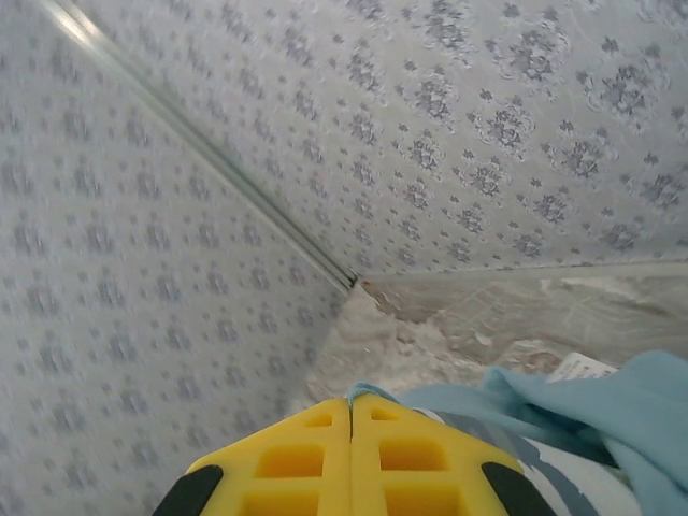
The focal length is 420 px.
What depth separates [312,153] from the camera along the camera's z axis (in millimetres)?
651

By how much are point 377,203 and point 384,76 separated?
0.773 ft

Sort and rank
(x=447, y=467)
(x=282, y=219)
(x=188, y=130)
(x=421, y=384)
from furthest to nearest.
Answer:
(x=282, y=219) → (x=188, y=130) → (x=421, y=384) → (x=447, y=467)

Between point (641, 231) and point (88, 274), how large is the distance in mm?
749

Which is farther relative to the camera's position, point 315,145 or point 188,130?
point 188,130

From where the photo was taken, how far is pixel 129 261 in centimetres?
66.7

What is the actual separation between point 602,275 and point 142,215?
0.682 m

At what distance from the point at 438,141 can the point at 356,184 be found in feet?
0.585

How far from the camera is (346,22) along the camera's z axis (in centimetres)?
44.3

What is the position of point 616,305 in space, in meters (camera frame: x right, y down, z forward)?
(0.319, 0.056, 0.490)

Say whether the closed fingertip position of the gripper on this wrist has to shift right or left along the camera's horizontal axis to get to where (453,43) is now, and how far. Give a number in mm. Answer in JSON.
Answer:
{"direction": "right", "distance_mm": 104}

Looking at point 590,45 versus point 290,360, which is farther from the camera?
point 290,360

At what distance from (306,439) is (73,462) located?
70.5cm

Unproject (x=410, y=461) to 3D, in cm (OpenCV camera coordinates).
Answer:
(1.1, 3.5, 7.3)

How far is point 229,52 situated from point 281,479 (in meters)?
0.602

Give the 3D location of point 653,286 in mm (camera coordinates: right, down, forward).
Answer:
(353, 32, 476)

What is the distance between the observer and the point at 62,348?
0.601 m

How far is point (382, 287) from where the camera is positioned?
815mm

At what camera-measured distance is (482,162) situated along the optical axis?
0.510m

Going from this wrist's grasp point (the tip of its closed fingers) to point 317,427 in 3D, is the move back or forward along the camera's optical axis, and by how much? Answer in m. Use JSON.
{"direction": "back", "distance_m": 0.018}

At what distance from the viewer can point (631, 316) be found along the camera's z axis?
0.470 metres

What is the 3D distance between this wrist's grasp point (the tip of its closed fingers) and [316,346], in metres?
0.813

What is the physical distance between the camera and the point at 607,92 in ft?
1.241

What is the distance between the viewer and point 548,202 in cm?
51.2

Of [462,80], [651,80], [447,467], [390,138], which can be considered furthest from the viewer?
[390,138]

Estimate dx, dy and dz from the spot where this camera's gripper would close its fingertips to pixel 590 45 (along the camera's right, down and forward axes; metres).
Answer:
(0.208, -0.217, 0.261)

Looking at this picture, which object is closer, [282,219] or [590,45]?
[590,45]
